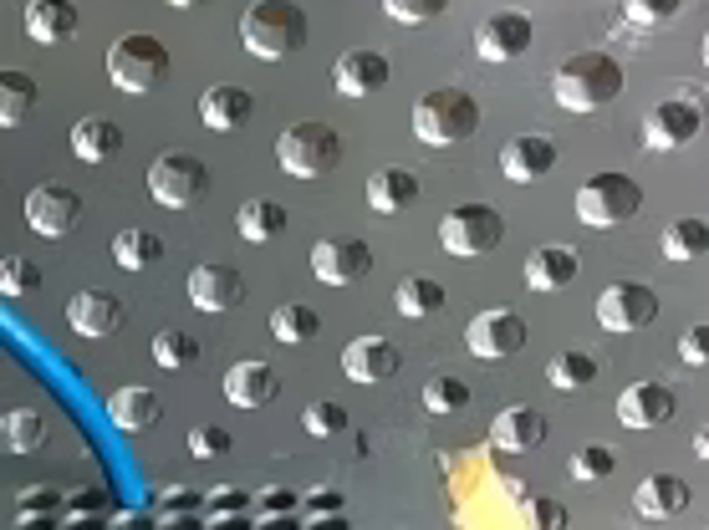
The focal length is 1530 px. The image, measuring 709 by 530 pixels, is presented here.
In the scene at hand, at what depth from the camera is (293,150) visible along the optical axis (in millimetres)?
231

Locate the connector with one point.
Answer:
[186, 527]

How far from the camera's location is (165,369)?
0.25 m

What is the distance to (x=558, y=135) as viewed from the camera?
229mm

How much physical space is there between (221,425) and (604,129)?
7.9 centimetres

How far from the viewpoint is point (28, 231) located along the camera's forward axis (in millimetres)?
233

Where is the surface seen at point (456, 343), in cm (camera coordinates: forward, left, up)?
(24.8, -1.6, -1.3)

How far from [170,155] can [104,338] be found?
0.04 m

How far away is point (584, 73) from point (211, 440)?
0.09 metres

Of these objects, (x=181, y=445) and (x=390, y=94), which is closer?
(x=390, y=94)

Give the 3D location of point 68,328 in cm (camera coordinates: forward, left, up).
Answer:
(24.4, 4.6, -1.0)

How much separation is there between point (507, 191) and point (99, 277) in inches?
2.51

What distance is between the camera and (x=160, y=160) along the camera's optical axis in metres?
0.23

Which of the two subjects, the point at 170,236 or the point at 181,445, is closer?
the point at 170,236

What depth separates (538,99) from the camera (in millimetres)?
225

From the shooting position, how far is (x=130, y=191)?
0.23 meters

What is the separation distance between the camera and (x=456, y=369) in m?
0.25
